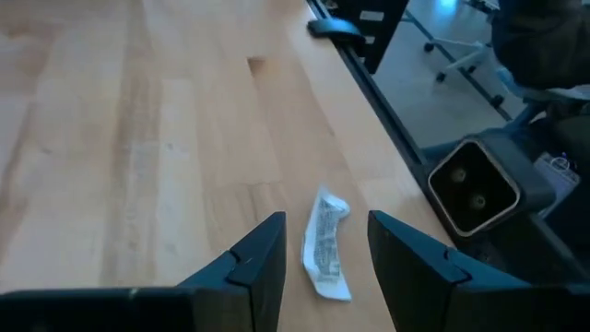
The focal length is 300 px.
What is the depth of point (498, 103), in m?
1.869
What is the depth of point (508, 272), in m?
0.159
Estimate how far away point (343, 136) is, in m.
0.216
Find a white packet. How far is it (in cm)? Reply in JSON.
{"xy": [320, 259], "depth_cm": 14.9}
